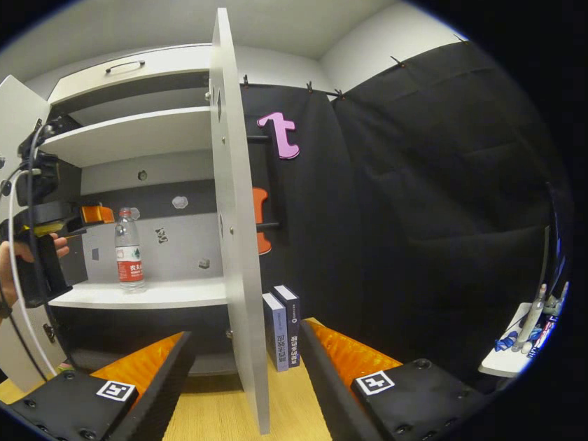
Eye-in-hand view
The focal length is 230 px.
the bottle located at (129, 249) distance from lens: 0.422 metres
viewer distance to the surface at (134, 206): 0.579 metres
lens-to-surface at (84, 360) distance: 0.266 metres
